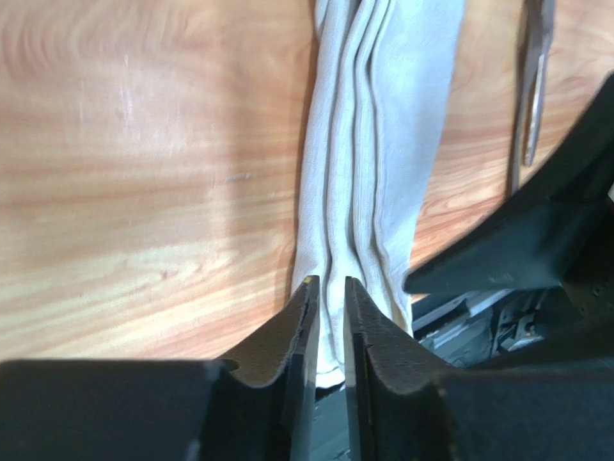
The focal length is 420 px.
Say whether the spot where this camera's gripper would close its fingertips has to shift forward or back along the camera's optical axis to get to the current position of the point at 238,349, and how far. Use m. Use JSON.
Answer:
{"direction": "back", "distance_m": 0.065}

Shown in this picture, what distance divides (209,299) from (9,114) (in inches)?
4.14

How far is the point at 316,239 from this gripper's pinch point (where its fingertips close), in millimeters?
67

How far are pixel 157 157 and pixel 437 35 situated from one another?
165 mm

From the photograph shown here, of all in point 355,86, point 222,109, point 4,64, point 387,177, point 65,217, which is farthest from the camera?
point 387,177

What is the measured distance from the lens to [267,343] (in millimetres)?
87

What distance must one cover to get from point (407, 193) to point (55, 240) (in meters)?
0.179

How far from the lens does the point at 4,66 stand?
0.129 meters

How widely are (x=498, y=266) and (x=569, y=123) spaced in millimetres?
296

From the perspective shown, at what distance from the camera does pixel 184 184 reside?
0.570 ft

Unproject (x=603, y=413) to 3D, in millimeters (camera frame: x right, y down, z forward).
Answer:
(22, 14, 29)

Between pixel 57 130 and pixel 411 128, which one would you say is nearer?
pixel 57 130

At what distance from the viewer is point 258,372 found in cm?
6.9

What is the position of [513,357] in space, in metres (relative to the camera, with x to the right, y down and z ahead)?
(0.072, 0.045, 0.140)

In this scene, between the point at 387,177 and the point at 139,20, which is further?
the point at 387,177

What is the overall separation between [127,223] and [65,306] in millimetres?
38

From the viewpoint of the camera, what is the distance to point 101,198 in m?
0.156

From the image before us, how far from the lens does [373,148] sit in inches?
8.45

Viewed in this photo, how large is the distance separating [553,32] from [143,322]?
348mm

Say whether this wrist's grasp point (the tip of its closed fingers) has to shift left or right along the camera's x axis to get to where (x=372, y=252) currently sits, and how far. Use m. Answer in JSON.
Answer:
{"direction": "right", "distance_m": 0.028}

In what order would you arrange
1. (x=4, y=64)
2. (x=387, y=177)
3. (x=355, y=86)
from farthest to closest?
(x=387, y=177), (x=355, y=86), (x=4, y=64)

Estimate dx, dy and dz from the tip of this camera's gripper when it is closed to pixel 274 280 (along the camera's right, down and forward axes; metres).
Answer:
(-0.026, 0.006, 0.071)

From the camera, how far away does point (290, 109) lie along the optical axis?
0.193m

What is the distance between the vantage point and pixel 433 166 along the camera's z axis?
27.5cm

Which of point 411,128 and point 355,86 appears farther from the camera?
point 411,128

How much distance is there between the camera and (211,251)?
0.192 meters

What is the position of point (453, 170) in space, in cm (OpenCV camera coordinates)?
(10.5, -4.3, 29.2)
